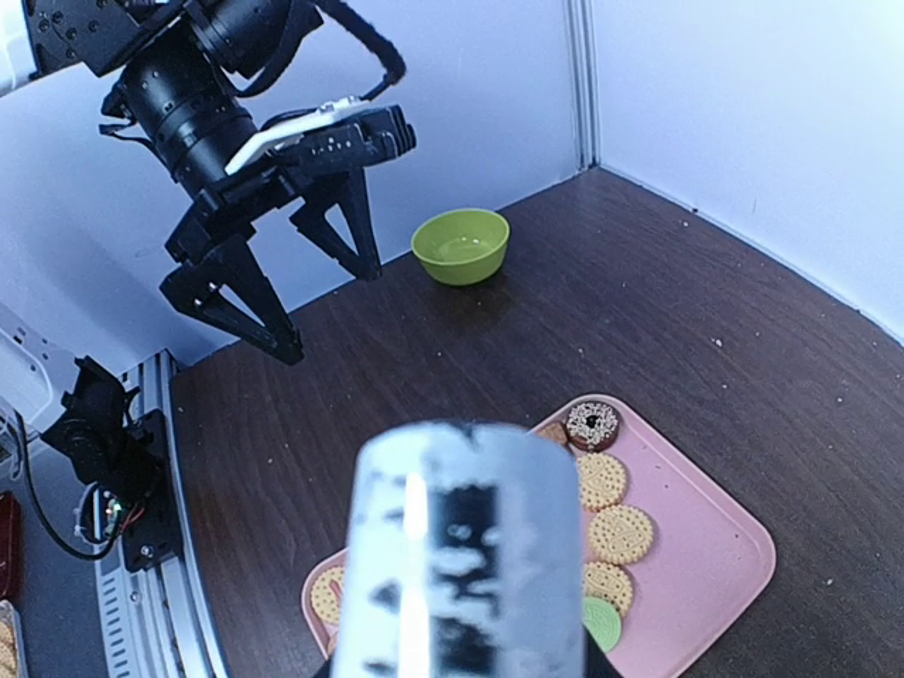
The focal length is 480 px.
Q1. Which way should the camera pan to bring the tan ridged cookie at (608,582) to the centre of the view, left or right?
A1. right

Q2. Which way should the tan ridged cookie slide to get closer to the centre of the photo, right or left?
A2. left

